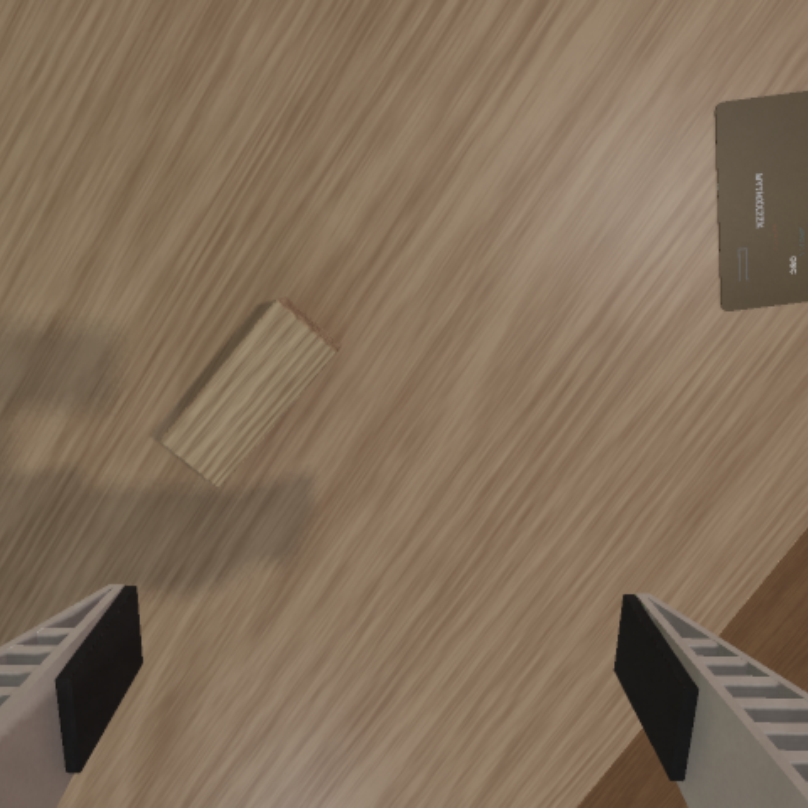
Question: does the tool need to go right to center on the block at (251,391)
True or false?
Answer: false

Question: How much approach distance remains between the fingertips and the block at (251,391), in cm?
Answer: 15.1 cm

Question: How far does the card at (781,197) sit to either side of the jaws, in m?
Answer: 0.167 m to the right

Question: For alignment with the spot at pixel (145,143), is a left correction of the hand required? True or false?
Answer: true

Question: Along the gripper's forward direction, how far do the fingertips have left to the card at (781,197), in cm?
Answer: 18.2 cm

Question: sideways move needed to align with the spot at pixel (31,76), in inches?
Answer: 5.6 in to the left

